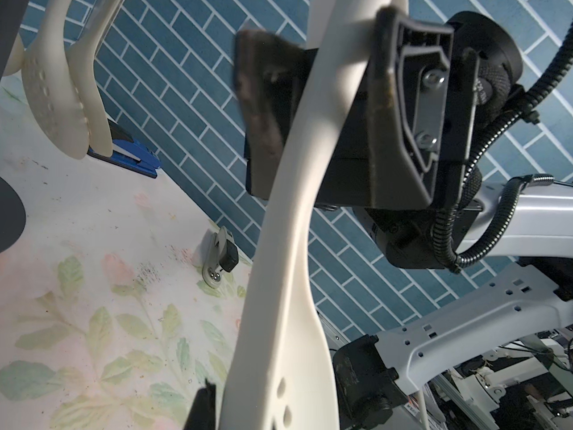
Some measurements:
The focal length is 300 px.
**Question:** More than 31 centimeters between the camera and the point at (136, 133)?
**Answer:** Yes.

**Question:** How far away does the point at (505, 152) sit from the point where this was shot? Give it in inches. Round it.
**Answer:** About 25 inches.

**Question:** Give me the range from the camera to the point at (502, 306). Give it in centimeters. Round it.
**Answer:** About 39 centimeters.

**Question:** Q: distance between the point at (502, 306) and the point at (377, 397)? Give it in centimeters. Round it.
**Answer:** About 17 centimeters.

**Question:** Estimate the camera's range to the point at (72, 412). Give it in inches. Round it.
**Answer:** About 9 inches.

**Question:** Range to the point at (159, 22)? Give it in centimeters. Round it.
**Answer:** About 61 centimeters.

